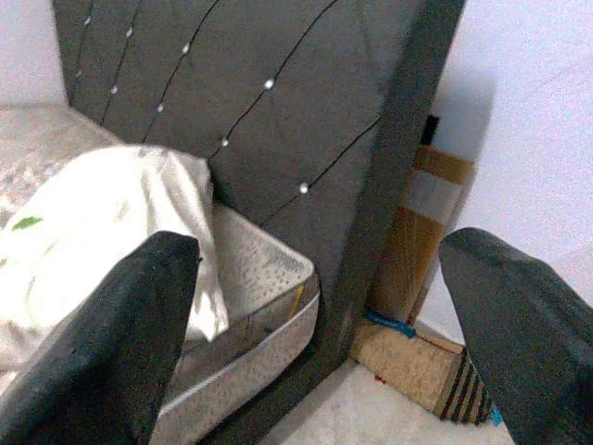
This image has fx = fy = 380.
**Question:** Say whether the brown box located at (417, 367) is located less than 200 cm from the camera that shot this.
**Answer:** Yes.

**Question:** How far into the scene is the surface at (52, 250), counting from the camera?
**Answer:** Estimated at 51.3 cm.

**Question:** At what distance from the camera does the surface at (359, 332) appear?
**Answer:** The camera is 112.2 cm from the surface at (359, 332).

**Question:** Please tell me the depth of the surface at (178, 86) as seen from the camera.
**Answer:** About 96.8 cm.

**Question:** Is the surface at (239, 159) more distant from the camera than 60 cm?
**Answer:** Yes.

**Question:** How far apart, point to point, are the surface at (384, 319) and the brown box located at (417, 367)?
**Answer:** It's about 15.9 cm.

